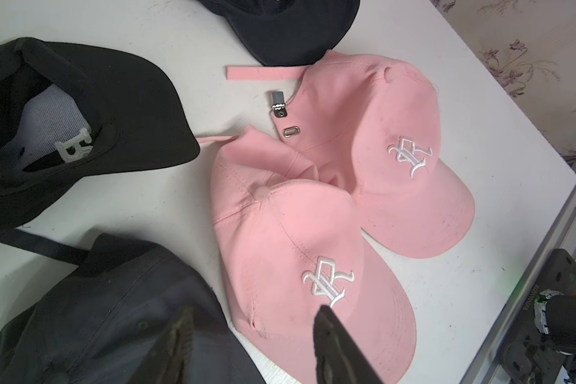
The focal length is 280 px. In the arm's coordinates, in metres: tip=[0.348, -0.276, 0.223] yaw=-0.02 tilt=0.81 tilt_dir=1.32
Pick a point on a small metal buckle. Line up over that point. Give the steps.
Small metal buckle: at (279, 104)
Going straight down, the gripper lands at: (209, 279)
Offset right in the image: about 0.080 m
Offset up in the image: about 0.199 m
Image right, in the arm's axes = (cos(yaw), sin(yaw)) = (cos(-0.02), sin(-0.02)) = (1.000, -0.020)
Image up, in the arm's axes = (-sin(yaw), cos(yaw)) = (0.020, 1.000)
Move = offset right * image right + offset up * image up = 0.080 * (1.000, -0.020) + 0.199 * (0.020, 1.000) = (0.084, 0.197) m
Goal = tip + move = (0.348, -0.276) + (0.084, 0.197) = (0.432, -0.079) m
Length of the move = sqrt(0.084^2 + 0.197^2) = 0.214 m
Lined up before the move (within 0.02 m)? 0.214 >= 0.02, so no
